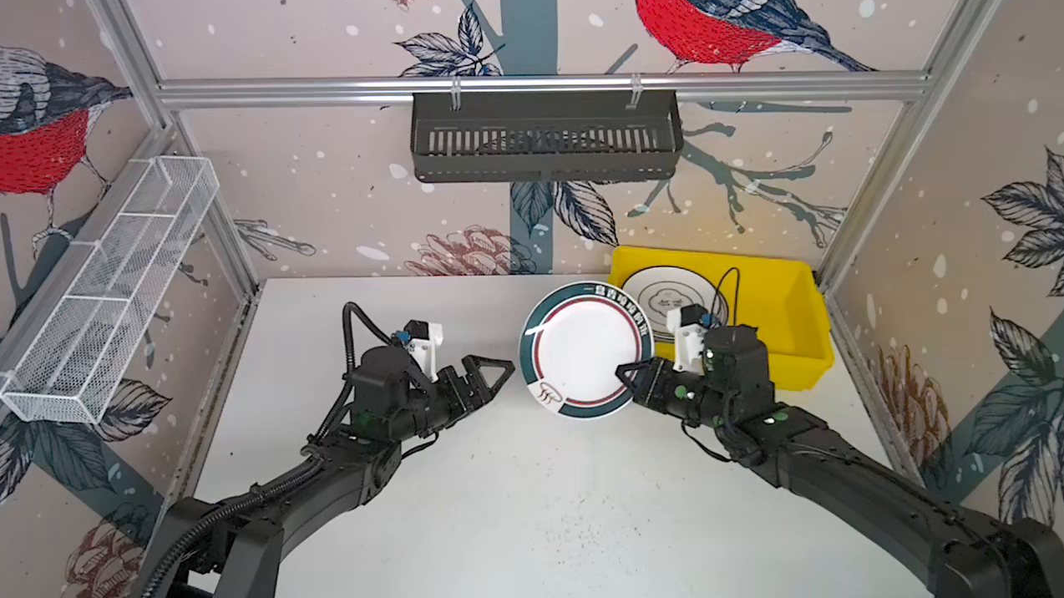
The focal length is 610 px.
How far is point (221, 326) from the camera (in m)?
1.21
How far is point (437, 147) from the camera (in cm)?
96.5
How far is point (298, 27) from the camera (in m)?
0.92
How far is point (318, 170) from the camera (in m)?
1.11
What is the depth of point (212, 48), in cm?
92.5
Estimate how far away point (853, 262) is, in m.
1.22
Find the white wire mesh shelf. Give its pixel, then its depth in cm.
(68, 372), 71.2 cm
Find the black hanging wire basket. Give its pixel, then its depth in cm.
(478, 139), 110.4 cm
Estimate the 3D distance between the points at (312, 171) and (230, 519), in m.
0.77
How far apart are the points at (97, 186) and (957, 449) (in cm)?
132.8
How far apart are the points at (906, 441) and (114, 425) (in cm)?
126.5
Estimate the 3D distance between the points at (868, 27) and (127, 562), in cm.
136.2
